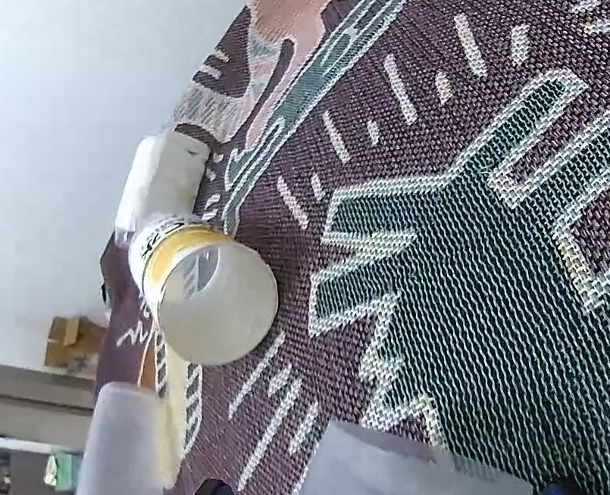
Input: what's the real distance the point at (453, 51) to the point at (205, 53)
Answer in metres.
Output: 1.623
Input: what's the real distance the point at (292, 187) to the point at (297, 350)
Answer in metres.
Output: 0.100
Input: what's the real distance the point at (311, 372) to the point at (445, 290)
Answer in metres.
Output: 0.077
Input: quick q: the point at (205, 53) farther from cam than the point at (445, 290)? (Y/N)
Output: Y
